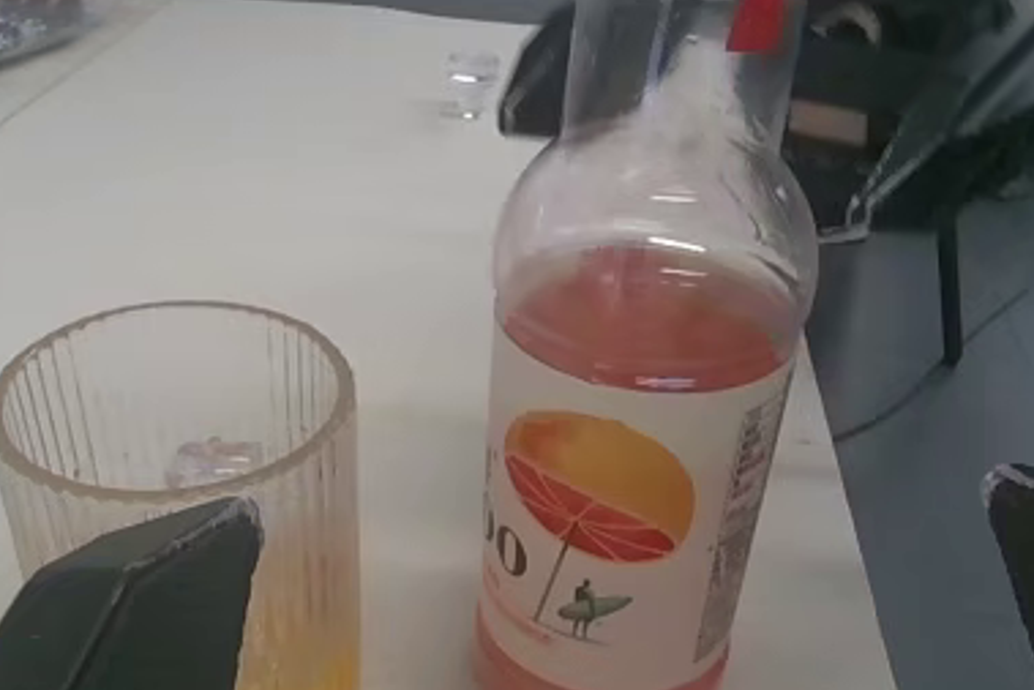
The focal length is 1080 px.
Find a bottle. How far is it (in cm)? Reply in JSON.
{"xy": [656, 241], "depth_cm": 19.1}
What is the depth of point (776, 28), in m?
0.18
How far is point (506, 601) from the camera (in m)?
0.24
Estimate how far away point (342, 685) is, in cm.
23.9
